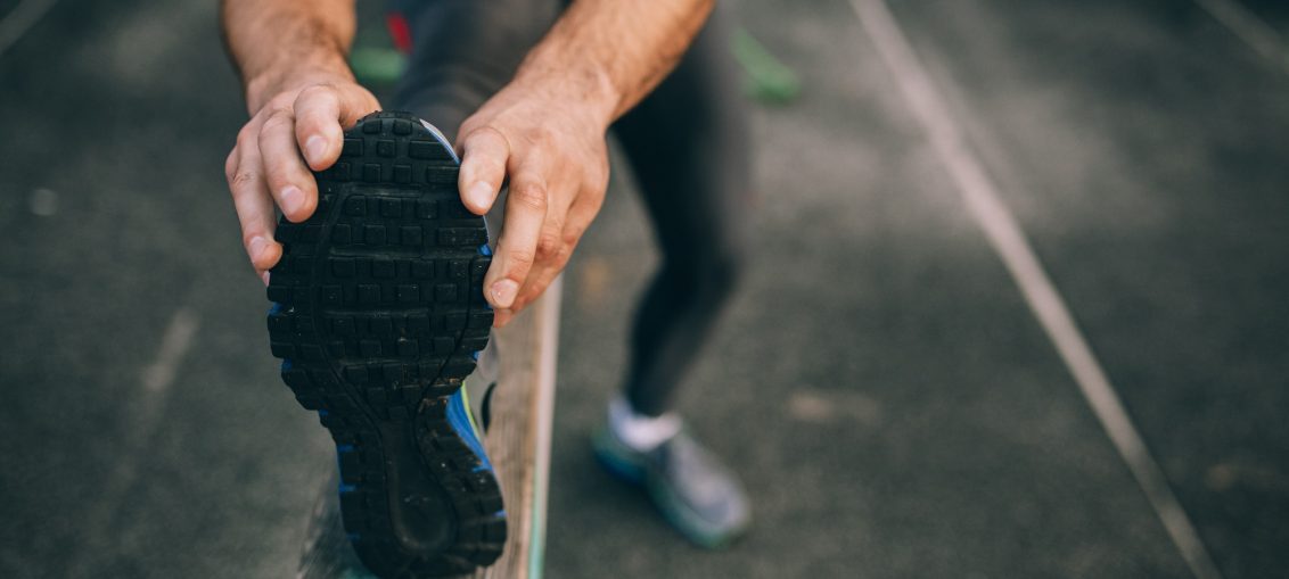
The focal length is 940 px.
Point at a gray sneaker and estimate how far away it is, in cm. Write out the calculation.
Position in the image: (682, 485)
Edges: (597, 433), (746, 527)
Size in pixels = √((746 - 597)² + (527 - 433)²) = 176 px
Real size ≈ 22.0 cm
Depth = focal length × real size / size in pixels = 940 × 22.0 / 176 = 117.5 cm
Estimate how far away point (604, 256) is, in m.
1.575
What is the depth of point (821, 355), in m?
1.437
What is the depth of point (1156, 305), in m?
1.631
